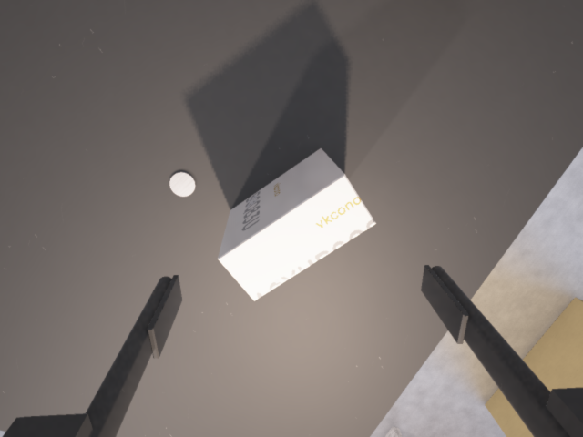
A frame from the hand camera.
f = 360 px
Operator: How far away does the spot at pixel (420, 314) sit from the point where this was shot?
(A) 692 millimeters
(B) 339 millimeters
Robot: B
Operator: how far away is the box near (291, 224) from the camera in this shot
(A) 102 millimeters
(B) 403 millimeters
(C) 203 millimeters
Robot: C
Operator: The spot at pixel (369, 345) and the spot at pixel (445, 198): which of them is farther from the lens?
(A) the spot at pixel (369, 345)
(B) the spot at pixel (445, 198)
Robot: A
Operator: What is the distance between the coin near (182, 184) and the box near (291, 224), measured point to point?
(A) 116 millimeters
(B) 249 millimeters
Robot: A
